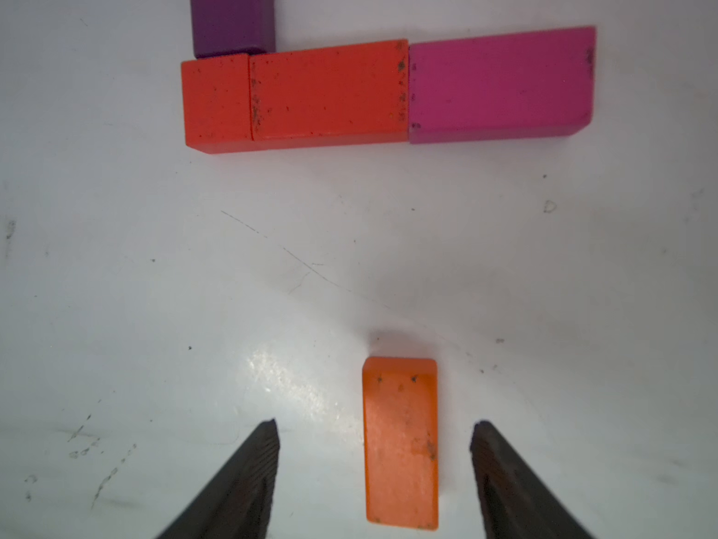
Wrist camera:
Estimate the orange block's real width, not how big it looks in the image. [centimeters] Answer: 2.8
